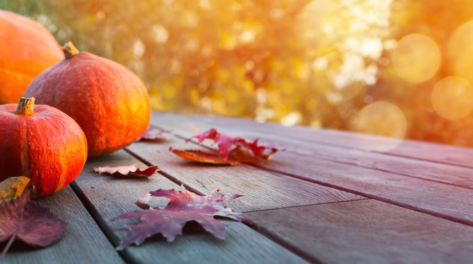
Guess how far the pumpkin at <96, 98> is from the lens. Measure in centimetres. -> Approximately 94.5 centimeters
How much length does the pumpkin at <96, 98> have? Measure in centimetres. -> Approximately 17.5 centimeters
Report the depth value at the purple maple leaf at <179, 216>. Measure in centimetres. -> Approximately 66.6 centimeters
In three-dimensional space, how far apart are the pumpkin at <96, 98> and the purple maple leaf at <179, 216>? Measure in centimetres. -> Approximately 34.6 centimeters
